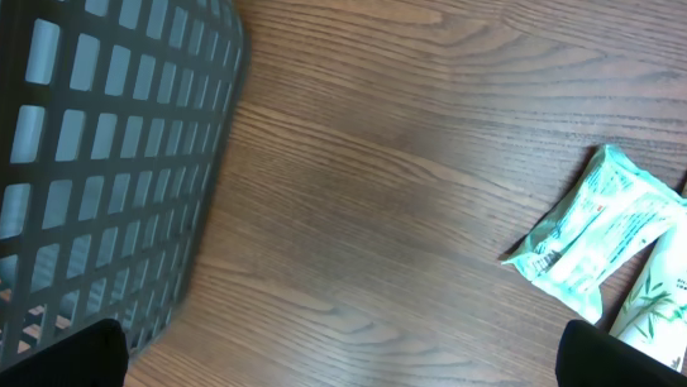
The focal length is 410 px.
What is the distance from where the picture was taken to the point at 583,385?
0.080 m

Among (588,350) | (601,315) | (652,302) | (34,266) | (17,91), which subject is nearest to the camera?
(588,350)

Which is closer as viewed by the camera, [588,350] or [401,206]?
[588,350]

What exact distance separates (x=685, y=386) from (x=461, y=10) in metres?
0.346

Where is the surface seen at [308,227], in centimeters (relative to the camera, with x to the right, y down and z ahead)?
(-3.5, 3.3, 40.1)

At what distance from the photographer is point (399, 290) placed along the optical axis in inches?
15.21

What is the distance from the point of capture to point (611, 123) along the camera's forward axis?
336 millimetres

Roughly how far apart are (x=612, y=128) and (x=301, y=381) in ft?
1.208

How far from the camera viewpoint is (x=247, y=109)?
0.404 meters

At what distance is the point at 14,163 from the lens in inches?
6.62

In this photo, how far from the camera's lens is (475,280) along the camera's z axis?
370mm

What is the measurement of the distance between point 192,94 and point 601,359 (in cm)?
30.5

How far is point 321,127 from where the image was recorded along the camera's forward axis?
38.9 cm

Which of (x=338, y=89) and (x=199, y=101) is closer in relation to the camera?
(x=199, y=101)

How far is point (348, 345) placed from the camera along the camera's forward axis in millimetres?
402

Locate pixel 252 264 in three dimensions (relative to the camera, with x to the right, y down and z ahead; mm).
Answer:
(-93, 73, 418)

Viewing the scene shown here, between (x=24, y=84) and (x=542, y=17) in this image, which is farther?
(x=542, y=17)

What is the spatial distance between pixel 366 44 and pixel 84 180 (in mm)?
257

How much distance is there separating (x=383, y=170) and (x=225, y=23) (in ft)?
0.595

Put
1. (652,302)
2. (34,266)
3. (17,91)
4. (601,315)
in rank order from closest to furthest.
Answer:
(17,91)
(34,266)
(652,302)
(601,315)

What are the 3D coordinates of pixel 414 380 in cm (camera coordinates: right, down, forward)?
(6.8, 17.9, 39.1)

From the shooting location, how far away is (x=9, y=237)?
0.177 metres

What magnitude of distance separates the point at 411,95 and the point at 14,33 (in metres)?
0.288
